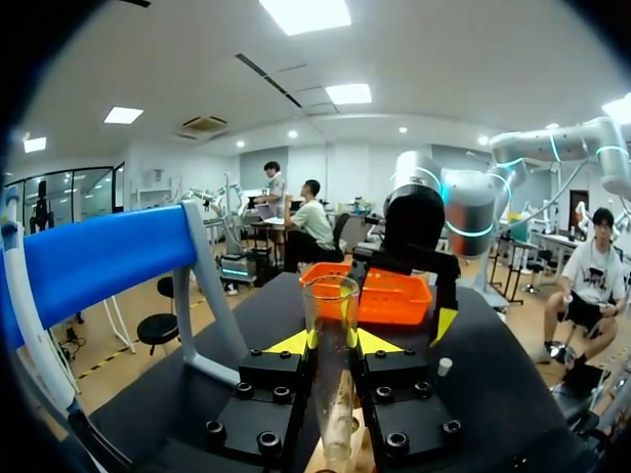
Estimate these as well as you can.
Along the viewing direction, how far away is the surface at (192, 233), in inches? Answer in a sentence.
In camera coordinates, the surface at (192, 233) has a depth of 8.7 inches.
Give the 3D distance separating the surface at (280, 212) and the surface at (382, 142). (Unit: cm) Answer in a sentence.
From the surface at (280, 212) to the surface at (382, 142) it is 346.9 centimetres.
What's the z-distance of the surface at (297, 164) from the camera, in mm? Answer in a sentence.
The depth of the surface at (297, 164) is 5522 millimetres.
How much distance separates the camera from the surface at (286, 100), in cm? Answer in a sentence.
The estimated depth of the surface at (286, 100) from the camera is 293.4 centimetres.
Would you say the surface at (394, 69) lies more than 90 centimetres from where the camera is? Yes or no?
Yes
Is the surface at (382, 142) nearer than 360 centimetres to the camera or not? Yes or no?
No
